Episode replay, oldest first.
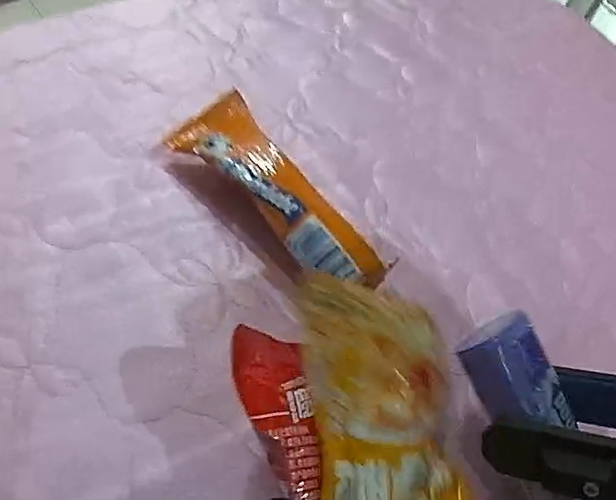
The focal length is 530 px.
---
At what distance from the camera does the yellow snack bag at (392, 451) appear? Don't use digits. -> fourteen centimetres
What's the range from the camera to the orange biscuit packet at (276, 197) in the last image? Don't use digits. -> twenty centimetres
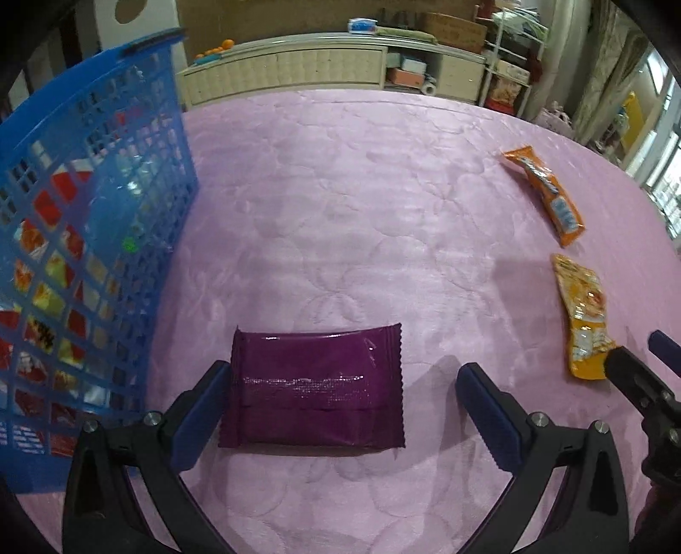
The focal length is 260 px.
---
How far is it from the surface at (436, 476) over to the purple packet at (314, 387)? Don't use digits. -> seven centimetres
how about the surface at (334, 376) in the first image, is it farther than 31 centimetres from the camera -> no
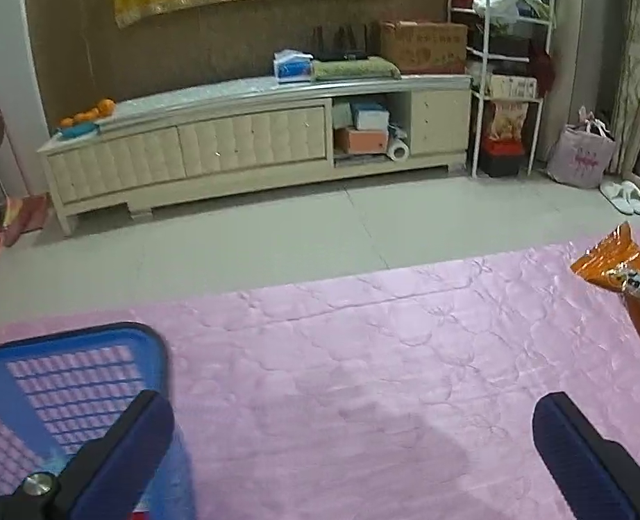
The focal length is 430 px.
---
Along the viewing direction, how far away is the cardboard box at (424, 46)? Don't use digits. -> one hundred forty-seven centimetres
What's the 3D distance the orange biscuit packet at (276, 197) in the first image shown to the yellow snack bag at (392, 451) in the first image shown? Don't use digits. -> ten centimetres
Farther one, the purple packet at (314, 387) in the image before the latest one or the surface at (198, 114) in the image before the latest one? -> the surface at (198, 114) in the image before the latest one
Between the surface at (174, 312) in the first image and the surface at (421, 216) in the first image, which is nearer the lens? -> the surface at (174, 312) in the first image
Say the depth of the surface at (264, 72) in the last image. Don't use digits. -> one hundred sixty-six centimetres
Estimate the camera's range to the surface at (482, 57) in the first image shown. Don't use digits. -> thirty-six centimetres
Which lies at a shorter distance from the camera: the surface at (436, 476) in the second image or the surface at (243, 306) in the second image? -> the surface at (436, 476) in the second image
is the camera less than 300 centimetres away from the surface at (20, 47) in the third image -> yes
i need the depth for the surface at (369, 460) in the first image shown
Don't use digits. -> fourteen centimetres
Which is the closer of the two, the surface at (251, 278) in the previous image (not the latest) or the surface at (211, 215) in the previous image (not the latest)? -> the surface at (251, 278) in the previous image (not the latest)
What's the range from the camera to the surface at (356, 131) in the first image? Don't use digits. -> twenty-seven centimetres
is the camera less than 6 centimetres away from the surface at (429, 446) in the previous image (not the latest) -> no
